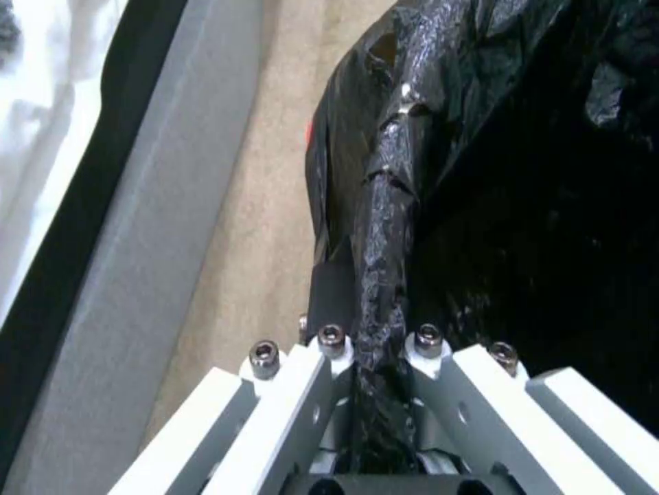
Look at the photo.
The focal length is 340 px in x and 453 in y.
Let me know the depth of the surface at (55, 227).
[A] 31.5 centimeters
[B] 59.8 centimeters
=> A
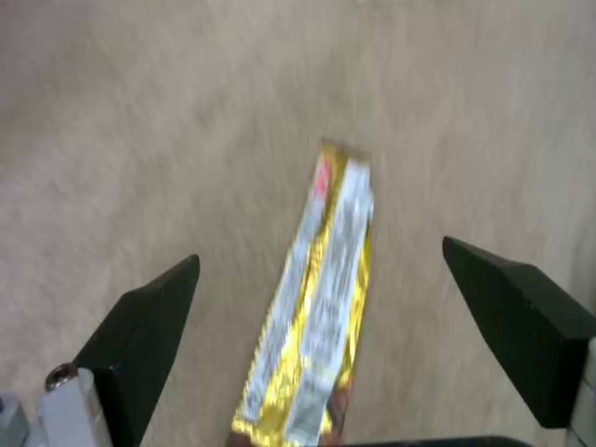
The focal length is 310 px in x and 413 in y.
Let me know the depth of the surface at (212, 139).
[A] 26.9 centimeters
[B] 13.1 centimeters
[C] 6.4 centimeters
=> A
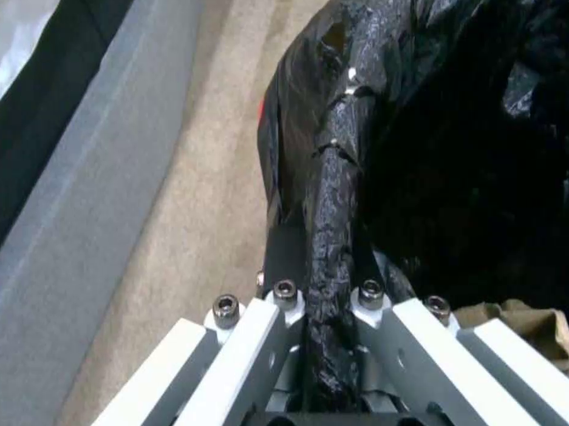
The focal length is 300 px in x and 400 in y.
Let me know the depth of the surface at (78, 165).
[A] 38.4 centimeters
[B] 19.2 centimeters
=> A
